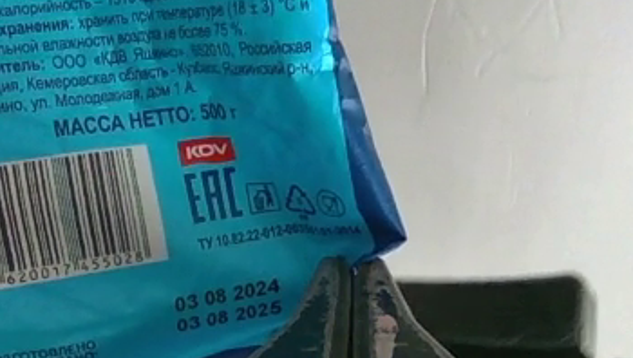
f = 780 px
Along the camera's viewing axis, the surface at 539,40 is 68 cm out.
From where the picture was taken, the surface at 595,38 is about 67 cm away.
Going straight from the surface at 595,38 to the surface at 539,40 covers 5 cm.
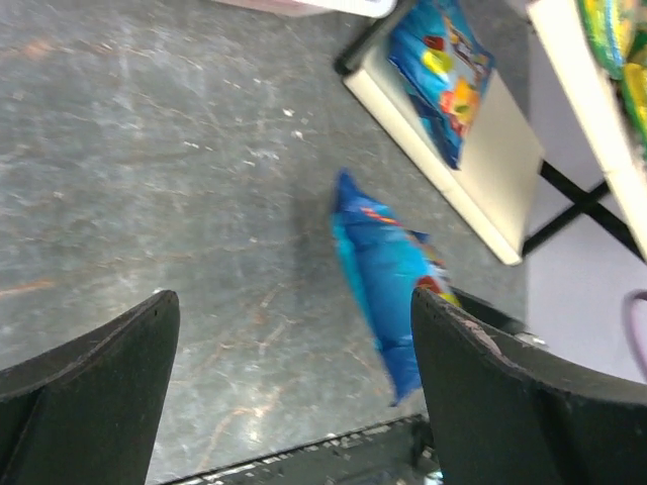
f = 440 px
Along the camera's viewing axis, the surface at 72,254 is 31 cm out.
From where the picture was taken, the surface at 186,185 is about 38 cm away.
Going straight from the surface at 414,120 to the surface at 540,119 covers 46 cm.
